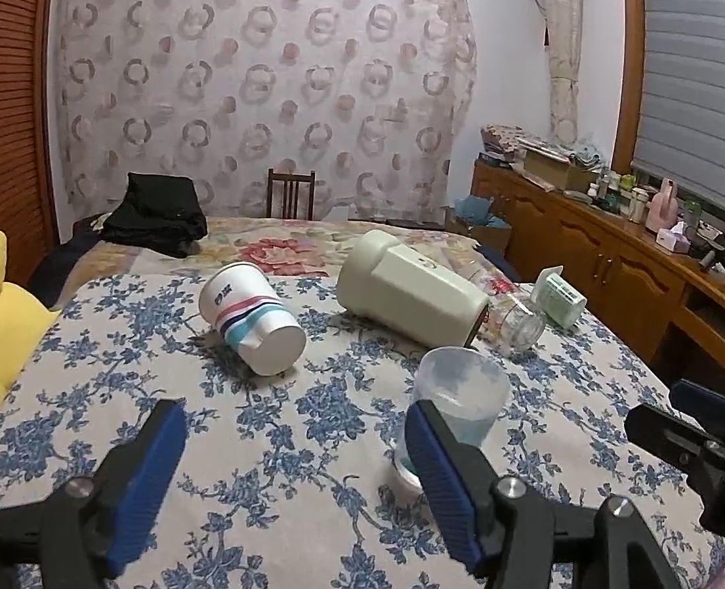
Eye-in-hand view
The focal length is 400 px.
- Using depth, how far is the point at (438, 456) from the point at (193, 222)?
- approx. 120.9 cm
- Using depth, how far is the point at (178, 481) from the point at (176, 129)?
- approx. 203.6 cm
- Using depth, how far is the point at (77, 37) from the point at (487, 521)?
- approx. 239.2 cm
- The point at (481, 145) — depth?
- approx. 229.1 cm
